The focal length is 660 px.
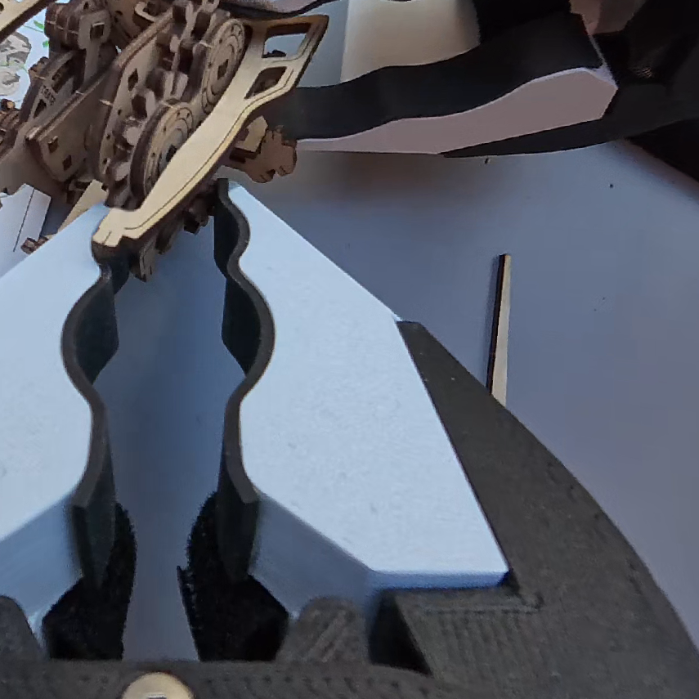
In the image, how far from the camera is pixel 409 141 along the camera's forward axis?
0.174 m

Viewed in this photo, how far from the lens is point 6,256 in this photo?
0.525 ft

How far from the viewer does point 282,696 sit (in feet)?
0.184

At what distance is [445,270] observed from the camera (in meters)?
0.220

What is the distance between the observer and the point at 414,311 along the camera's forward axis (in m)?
0.215

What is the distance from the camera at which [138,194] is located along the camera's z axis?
110 millimetres

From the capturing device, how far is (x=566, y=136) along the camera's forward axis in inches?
7.42

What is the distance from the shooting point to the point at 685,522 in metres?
0.252
